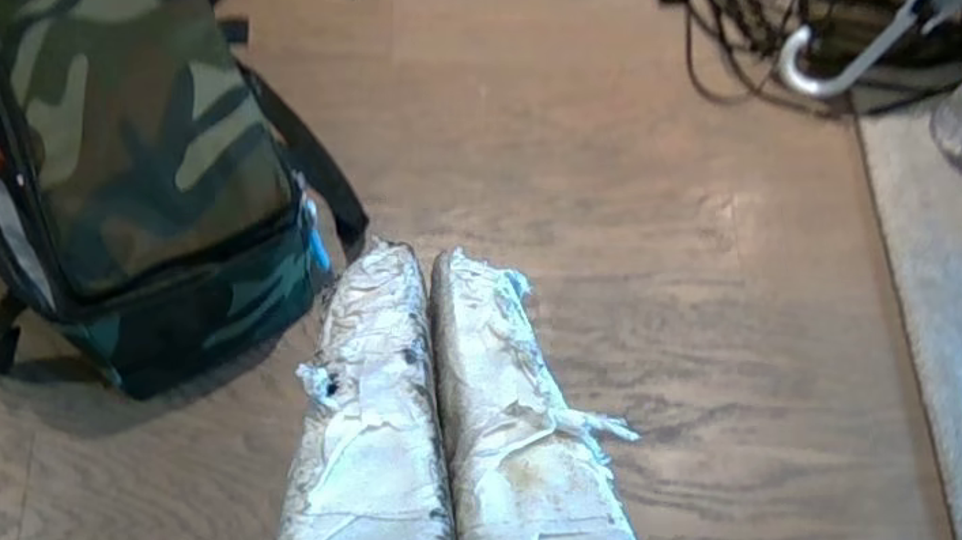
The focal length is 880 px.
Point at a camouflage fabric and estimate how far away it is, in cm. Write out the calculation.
Position in the image: (155, 159)
Endpoints: (32, 145), (232, 56)
Apparent size = √((232 − 32)² + (145 − 56)²) = 219 px
Physical size ≈ 16.2 cm
Depth = focal length × physical size ÷ apparent size = 880 × 16.2 ÷ 219 = 65.1 cm
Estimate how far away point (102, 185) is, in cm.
63.4
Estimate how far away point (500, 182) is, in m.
0.830
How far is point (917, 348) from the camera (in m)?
0.771
